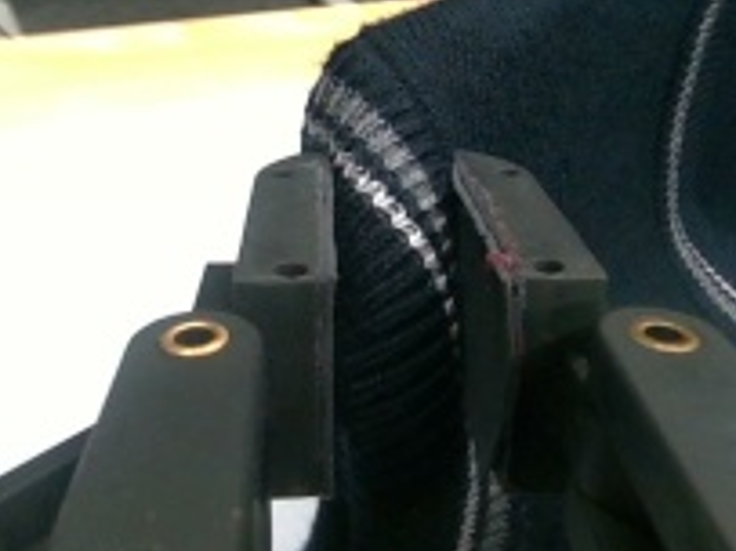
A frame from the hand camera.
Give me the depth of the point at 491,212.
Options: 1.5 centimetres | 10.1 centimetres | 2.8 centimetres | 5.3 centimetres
10.1 centimetres
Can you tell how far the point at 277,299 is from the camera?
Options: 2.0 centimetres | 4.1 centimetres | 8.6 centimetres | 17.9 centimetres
8.6 centimetres
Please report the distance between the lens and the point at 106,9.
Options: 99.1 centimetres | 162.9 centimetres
162.9 centimetres
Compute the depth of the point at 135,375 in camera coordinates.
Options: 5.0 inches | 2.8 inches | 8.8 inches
2.8 inches
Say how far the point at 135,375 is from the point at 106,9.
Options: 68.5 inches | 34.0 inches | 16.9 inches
68.5 inches
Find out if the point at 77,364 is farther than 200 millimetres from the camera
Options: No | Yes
Yes
